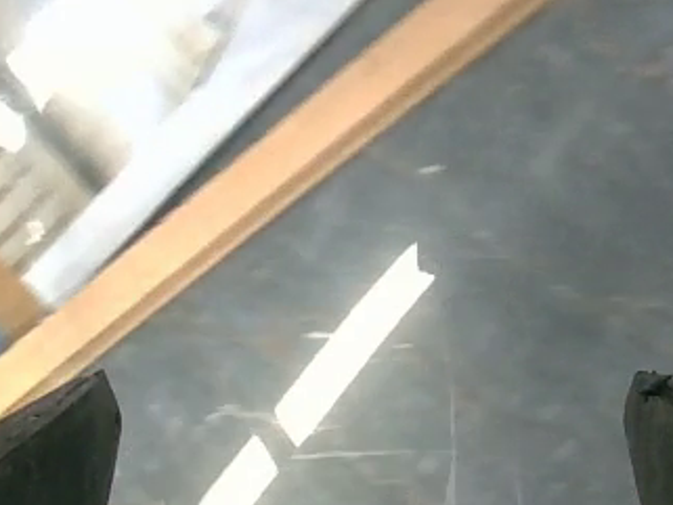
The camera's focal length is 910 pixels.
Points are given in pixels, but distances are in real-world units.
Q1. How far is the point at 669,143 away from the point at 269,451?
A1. 160mm

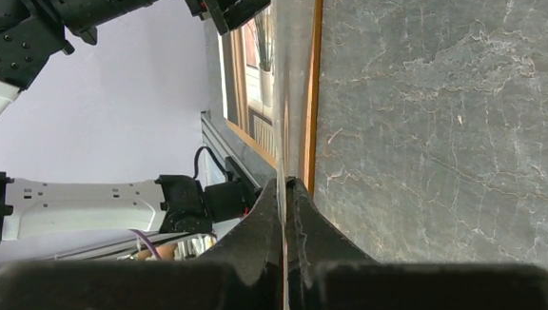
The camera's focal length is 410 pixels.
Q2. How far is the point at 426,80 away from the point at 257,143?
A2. 355mm

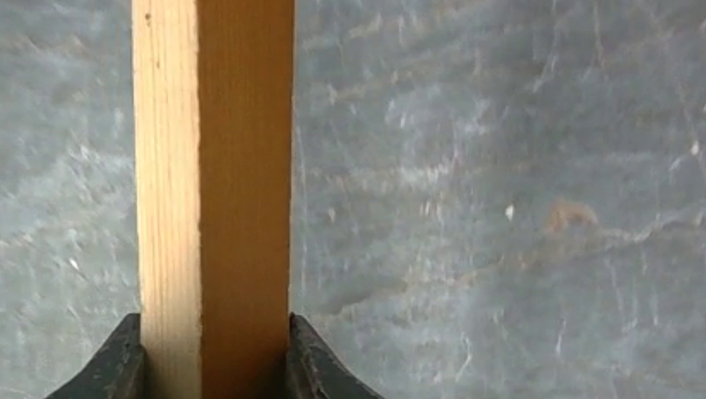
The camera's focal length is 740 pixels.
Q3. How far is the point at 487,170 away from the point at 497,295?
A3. 53mm

